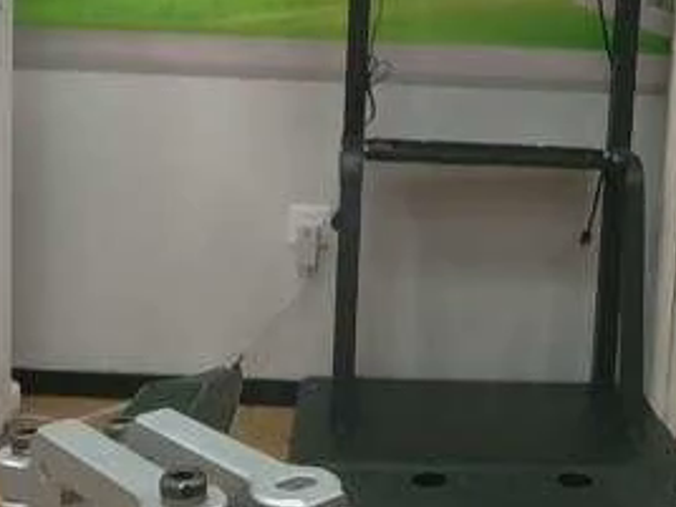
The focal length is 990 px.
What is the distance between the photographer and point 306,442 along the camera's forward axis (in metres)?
1.764

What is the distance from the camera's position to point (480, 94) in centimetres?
199.3

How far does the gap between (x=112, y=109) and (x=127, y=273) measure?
0.344m

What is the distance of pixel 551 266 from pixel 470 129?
0.335 m

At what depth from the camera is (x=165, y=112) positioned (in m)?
2.045

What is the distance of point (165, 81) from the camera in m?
2.032

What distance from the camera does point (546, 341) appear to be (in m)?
2.095

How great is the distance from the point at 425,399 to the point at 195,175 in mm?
654

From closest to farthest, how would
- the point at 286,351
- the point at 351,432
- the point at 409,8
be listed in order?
1. the point at 351,432
2. the point at 409,8
3. the point at 286,351

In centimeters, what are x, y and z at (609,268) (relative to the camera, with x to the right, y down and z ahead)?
(54.2, 3.0, 194.1)

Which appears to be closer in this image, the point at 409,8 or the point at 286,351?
the point at 409,8

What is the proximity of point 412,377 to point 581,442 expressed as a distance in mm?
451

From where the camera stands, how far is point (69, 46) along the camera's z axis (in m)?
2.029

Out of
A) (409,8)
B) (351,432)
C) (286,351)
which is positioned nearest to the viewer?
(351,432)

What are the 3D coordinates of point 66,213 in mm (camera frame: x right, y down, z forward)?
(-555, -87, 2106)

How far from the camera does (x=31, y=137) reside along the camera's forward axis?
207.6 centimetres

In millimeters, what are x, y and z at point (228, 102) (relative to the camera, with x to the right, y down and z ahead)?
(-220, -311, 2032)

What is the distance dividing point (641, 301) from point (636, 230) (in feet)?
0.425

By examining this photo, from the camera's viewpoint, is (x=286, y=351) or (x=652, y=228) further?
(x=286, y=351)

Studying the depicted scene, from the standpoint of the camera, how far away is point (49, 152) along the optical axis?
6.826 feet

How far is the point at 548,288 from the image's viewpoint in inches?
81.50

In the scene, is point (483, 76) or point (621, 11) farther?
point (483, 76)

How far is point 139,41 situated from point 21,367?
0.737 m
